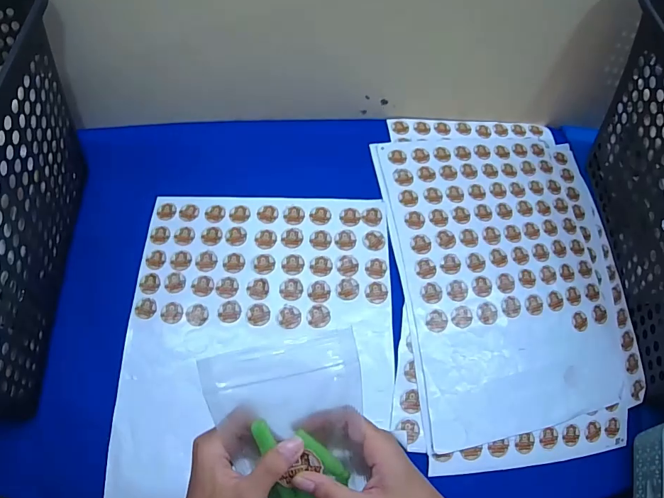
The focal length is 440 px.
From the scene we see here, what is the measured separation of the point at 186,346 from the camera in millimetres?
530

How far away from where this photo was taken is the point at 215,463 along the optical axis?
0.253 m

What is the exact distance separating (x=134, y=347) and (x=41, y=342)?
12.8cm

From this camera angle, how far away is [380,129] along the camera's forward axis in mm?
718

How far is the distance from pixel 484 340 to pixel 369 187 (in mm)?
282

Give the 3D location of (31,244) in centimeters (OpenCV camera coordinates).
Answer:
(-34.4, 0.1, 41.6)

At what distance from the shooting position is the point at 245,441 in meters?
0.261

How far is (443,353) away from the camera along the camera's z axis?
543 mm

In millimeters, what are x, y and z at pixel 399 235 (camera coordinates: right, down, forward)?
(97, -18, 618)

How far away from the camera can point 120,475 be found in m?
0.437

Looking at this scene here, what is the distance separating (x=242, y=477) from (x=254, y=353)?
85 mm

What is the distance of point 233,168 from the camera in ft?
2.207

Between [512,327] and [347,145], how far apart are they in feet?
1.254

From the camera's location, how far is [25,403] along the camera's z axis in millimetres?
421

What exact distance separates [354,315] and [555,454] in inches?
13.81

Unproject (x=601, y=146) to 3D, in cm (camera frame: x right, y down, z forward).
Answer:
(46.1, -15.8, 61.8)

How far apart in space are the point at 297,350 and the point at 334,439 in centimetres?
7.3

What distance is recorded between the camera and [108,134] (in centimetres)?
68.4
